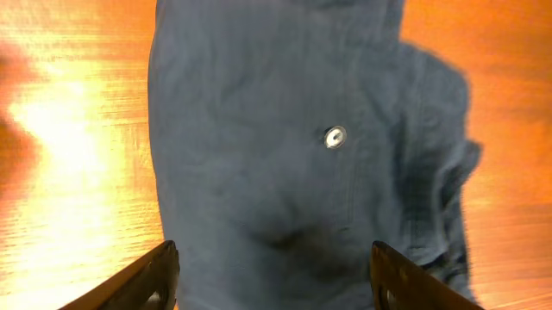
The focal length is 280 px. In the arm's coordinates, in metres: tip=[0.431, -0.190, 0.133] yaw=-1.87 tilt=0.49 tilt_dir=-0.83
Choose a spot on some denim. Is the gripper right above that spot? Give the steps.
Denim: pixel (274, 70)
Going straight down, the gripper lands at: (229, 189)
Gap right in the image ≈ 0.038 m
Gap up in the image ≈ 0.102 m
Image right, in the arm's axes = (cos(yaw), sin(yaw)) = (cos(-1.87), sin(-1.87)) = (-0.295, -0.956)
Image up, in the arm's axes = (-sin(yaw), cos(yaw)) = (0.956, -0.295)
Move = gap right × image right + gap up × image up = 0.038 × (-0.295, -0.956) + 0.102 × (0.956, -0.295) = (0.086, -0.066) m
Target = tip + move = (0.431, -0.190) + (0.086, -0.066) = (0.517, -0.256) m
Distance to move = √(0.086² + (-0.066)²) = 0.108 m
Lined up (within 0.02 m)? 0.108 ≥ 0.02, so no
